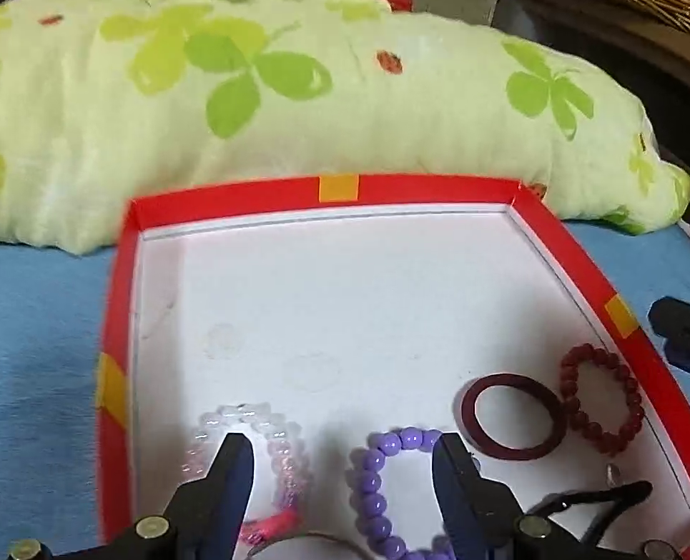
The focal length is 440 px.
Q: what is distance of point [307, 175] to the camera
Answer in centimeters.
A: About 26.9 cm from the camera.
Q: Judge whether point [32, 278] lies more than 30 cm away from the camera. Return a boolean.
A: False
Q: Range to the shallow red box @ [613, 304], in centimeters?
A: It's roughly 22.8 cm from the lens.
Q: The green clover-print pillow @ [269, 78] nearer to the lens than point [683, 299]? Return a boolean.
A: True
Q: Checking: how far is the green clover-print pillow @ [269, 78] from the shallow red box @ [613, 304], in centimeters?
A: approx 24.4 cm
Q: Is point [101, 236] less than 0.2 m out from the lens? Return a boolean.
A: False
